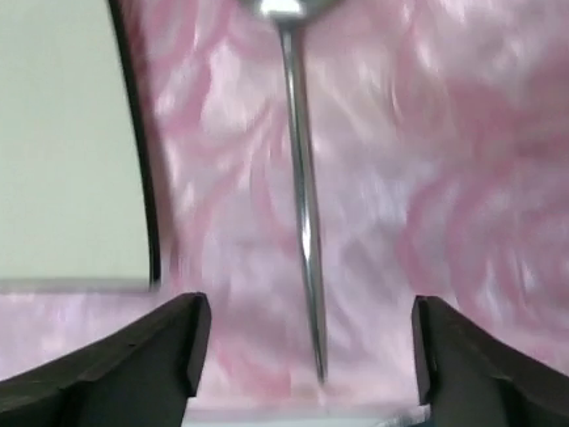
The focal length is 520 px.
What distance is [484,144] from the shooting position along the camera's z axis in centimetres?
19.0

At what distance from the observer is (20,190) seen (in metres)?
0.239

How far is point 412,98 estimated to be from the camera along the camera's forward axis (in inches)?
7.55

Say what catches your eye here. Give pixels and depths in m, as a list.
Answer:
- spoon [298,126]: 0.206 m

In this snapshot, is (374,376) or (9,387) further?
(374,376)

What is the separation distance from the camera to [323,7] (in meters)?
0.189

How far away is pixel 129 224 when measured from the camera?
0.754 feet

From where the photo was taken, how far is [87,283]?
245mm

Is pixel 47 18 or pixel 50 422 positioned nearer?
pixel 50 422

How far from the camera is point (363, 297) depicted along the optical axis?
22.5 centimetres

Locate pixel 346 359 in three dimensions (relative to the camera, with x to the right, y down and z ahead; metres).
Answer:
(0.029, 0.068, 0.234)

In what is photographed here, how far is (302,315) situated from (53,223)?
11.9 cm

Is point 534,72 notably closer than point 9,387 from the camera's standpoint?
No

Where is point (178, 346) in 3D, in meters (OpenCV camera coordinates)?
(-0.026, 0.034, 0.131)

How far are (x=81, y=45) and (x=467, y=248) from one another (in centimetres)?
17.4

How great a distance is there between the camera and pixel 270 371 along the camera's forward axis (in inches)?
9.53

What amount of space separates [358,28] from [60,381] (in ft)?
0.506

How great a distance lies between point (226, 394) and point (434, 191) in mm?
140
